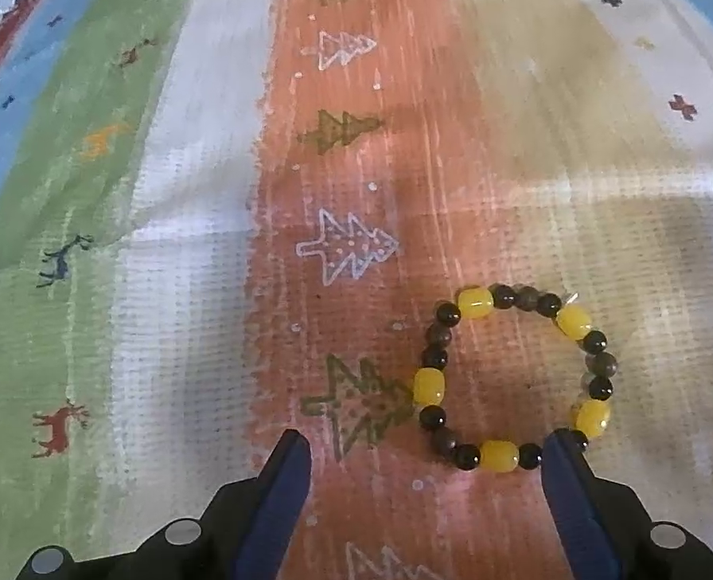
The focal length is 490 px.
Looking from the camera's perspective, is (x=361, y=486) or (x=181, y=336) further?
(x=181, y=336)

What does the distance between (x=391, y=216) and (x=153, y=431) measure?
133 millimetres

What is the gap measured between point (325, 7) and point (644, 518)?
1.039ft

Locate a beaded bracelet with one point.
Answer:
[516,380]

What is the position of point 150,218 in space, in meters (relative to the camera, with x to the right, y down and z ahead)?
(-0.099, -0.035, 0.219)

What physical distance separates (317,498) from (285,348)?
5.8cm

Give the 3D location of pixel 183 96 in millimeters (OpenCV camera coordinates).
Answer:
(-102, -111, 256)

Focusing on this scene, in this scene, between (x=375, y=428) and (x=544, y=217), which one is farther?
(x=544, y=217)

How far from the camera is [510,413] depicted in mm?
169

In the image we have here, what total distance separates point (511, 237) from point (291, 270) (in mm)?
93

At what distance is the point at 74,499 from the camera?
167 mm

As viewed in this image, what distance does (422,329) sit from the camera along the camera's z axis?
0.187 m

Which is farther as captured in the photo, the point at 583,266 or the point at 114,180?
the point at 114,180

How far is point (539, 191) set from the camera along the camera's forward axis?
0.674 ft

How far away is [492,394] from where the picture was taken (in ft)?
0.567

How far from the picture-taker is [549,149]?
21.4 centimetres

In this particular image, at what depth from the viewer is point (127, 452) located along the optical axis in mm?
174

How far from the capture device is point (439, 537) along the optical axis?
0.151 m
